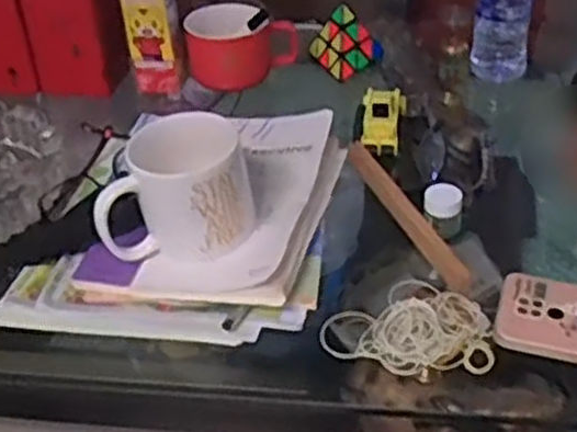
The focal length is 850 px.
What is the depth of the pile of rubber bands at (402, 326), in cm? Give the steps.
Opposite edges: (327, 318), (494, 366)
Actual size ≈ 14.4 cm
Apparent size = √((494 - 327)² + (366 - 318)²) = 174 px
Depth = focal length · actual size / apparent size = 850 · 14.4 / 174 = 70.3 cm
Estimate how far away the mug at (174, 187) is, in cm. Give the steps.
Opposite edges: (93, 208), (254, 208)
Actual size ≈ 13.9 cm
Apparent size = 254 - 93 = 161 px
Depth = focal length · actual size / apparent size = 850 · 13.9 / 161 = 73.4 cm
